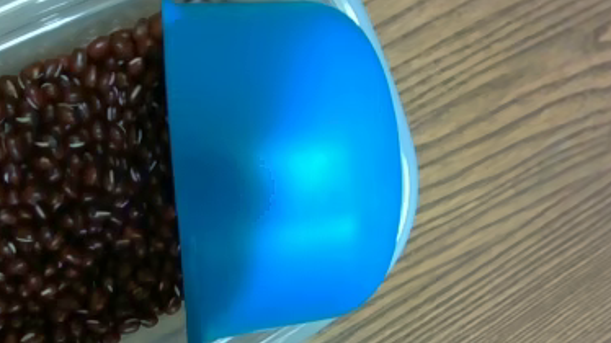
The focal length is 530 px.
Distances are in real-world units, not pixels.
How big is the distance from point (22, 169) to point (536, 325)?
0.268 m

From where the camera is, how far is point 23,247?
145 mm

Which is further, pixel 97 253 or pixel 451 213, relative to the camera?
pixel 451 213

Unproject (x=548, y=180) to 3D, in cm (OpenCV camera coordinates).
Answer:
(12.1, 0.5, 29.0)

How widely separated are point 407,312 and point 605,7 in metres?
0.182

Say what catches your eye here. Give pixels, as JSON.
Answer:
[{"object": "small blue plastic scoop", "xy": [286, 175]}]

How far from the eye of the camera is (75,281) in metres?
0.158

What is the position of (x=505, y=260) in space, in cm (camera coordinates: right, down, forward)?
(9.9, 4.6, 28.3)

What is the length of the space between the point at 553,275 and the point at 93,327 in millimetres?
240

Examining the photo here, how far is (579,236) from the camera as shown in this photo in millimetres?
303

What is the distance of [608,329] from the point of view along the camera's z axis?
320 mm

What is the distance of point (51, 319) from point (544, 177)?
9.58 inches

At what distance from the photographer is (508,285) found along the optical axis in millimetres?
285

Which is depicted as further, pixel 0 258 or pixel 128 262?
pixel 128 262

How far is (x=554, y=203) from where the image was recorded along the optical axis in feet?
0.961

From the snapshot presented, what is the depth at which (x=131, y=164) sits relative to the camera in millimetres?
162

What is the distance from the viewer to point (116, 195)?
16.1 cm
